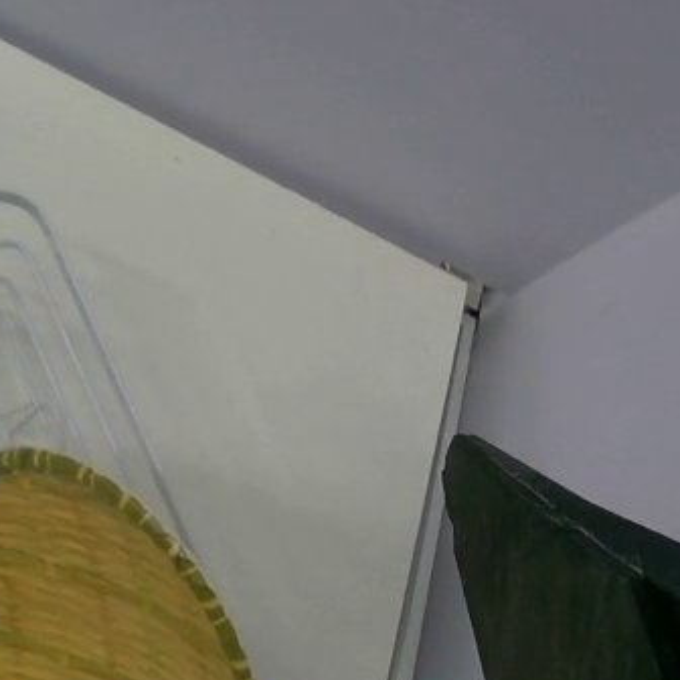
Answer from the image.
- the round woven yellow plate at (x=61, y=541) z-depth: 31 cm
- the round woven yellow plate at (x=61, y=541) side-to-side offset: 7 cm left
